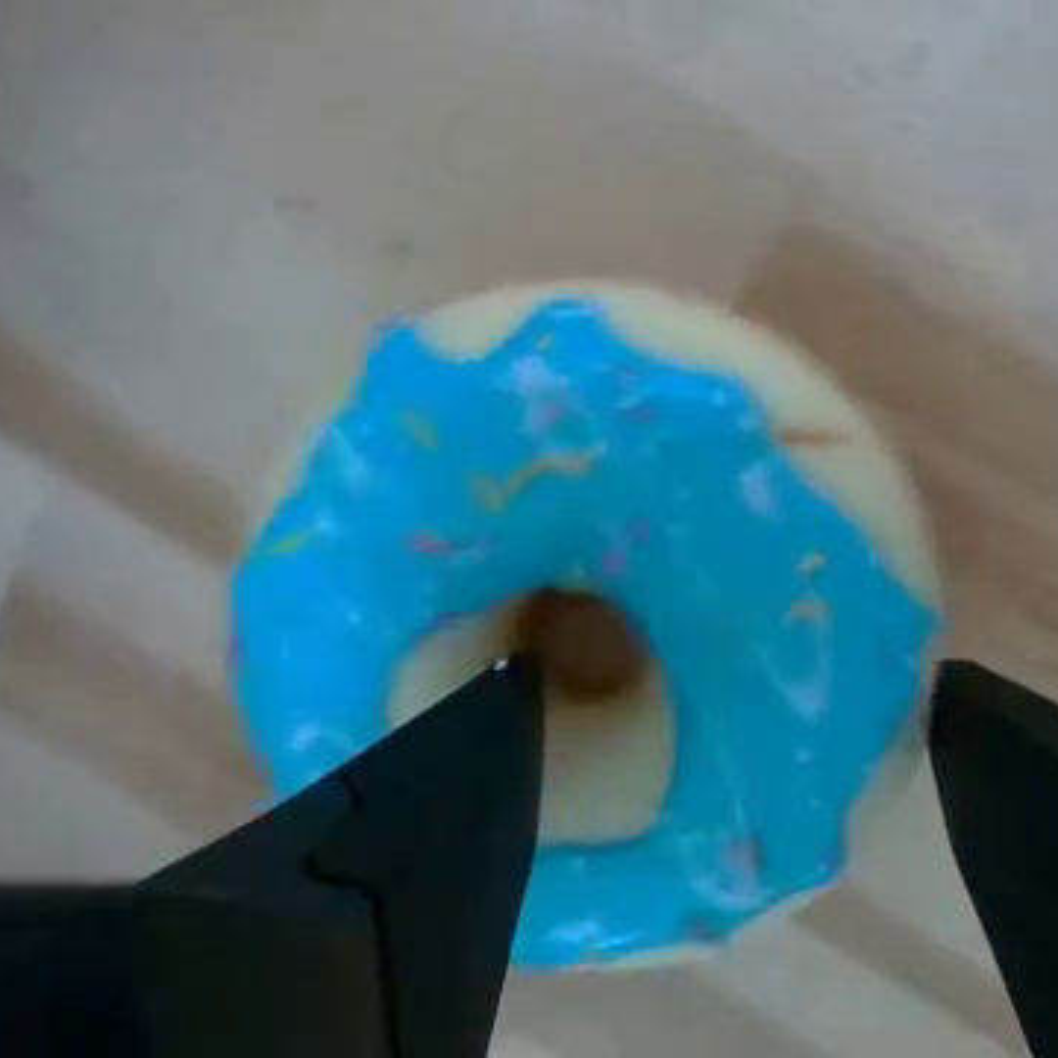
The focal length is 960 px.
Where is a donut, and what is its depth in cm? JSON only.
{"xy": [601, 489], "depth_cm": 9.6}
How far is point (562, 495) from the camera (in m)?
0.096
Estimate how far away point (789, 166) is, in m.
0.111
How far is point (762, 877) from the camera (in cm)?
10.4
